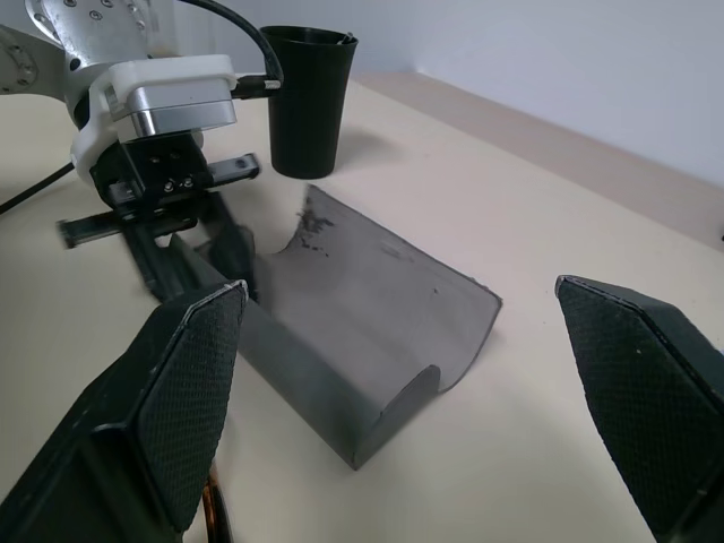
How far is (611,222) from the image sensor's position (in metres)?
0.407

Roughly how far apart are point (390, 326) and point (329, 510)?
0.351ft

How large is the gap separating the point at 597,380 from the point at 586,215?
0.376 metres

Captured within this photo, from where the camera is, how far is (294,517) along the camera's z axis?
6.49 inches

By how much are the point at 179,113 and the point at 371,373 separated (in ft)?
0.488

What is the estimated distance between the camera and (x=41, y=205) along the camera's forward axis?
12.51 inches

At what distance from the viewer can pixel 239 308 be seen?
3.90 inches

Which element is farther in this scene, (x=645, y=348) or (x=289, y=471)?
(x=289, y=471)

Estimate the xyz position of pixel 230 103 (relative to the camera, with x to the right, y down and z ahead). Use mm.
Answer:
(-55, -73, 193)

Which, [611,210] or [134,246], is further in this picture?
[611,210]

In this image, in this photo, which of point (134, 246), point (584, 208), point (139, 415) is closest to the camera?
point (139, 415)

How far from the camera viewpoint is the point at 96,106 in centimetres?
19.1

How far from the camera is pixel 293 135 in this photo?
0.378 metres

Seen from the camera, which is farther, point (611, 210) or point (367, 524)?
point (611, 210)

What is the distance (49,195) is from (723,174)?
0.692 m

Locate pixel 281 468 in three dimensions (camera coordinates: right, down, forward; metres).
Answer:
(-0.031, 0.081, 0.181)

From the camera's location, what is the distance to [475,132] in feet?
1.933

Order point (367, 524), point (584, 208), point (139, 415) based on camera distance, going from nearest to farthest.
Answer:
point (139, 415) < point (367, 524) < point (584, 208)

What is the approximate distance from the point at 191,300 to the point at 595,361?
0.077 meters

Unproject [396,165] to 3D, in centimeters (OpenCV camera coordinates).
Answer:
(4.1, -10.8, 46.1)

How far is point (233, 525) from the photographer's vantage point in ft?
0.526

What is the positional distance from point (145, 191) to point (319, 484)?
6.03 inches

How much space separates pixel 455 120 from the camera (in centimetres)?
62.3
